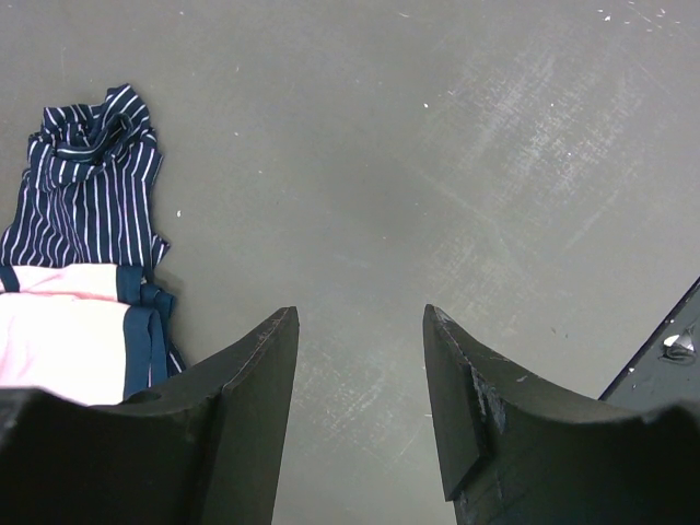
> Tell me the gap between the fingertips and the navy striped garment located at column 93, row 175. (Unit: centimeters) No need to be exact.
About 19 cm
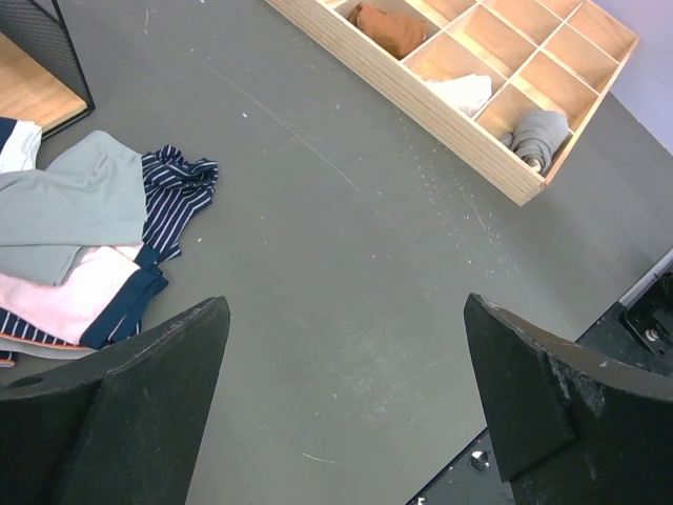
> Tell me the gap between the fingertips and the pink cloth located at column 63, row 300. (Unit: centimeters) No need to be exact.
About 25 cm
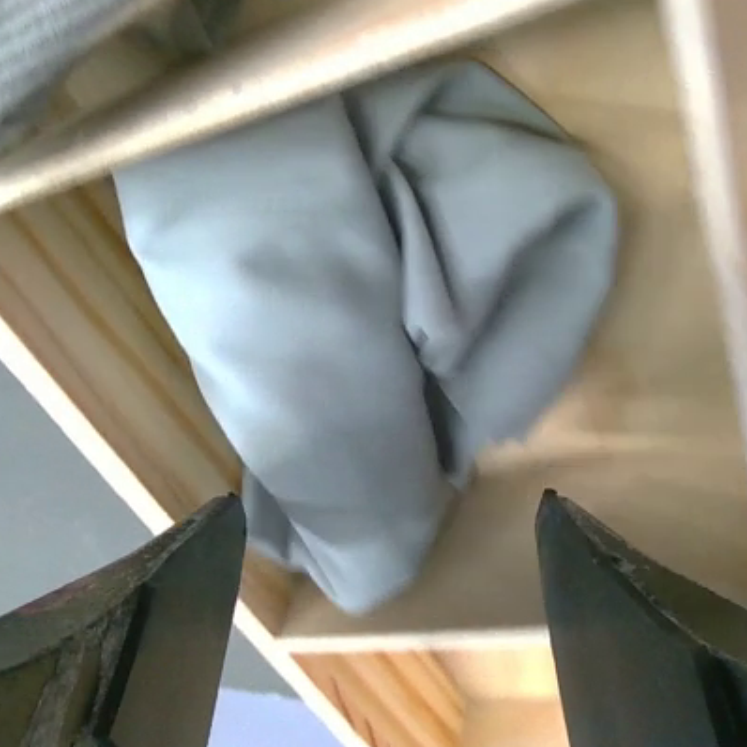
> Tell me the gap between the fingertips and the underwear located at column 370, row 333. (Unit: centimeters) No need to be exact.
About 4 cm
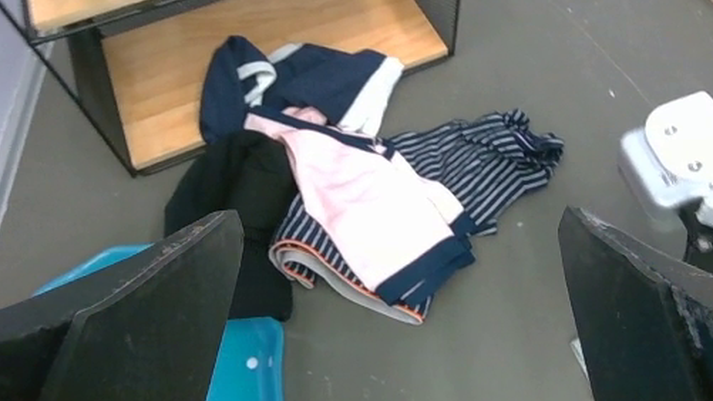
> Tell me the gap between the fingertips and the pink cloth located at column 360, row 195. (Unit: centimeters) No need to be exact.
About 26 cm
